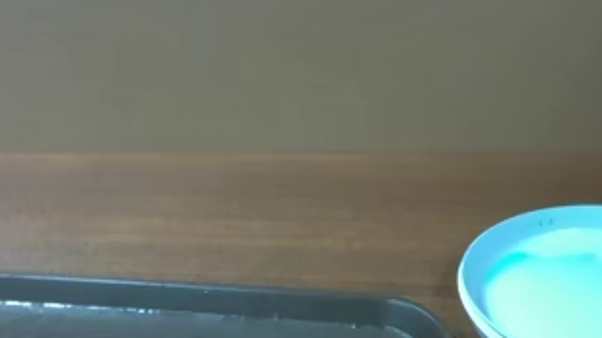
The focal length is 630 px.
Operator: From where this photo was taken, how far away is point (22, 251) (m)? Round it. Digits only.
Robot: 0.51
Operator: How much extra depth does point (239, 129) have over point (195, 214) (m)? Round it. Digits only.
Robot: 0.10
Operator: Depth of point (26, 96) from the viewer (m)? Round it. Digits only.
Robot: 0.67
